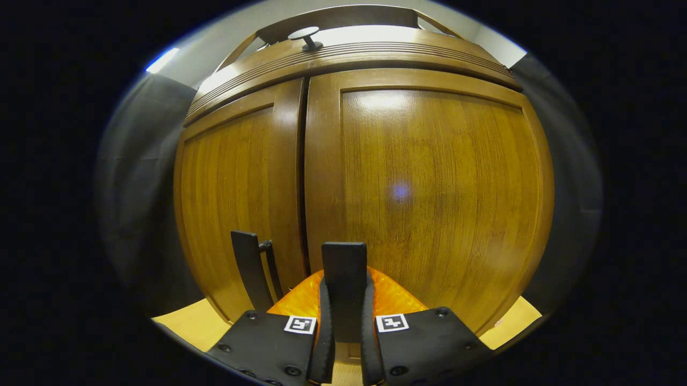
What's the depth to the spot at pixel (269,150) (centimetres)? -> Approx. 15.2 centimetres
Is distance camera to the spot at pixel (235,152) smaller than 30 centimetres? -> Yep
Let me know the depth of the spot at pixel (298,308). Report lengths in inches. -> Approx. 3.0 inches
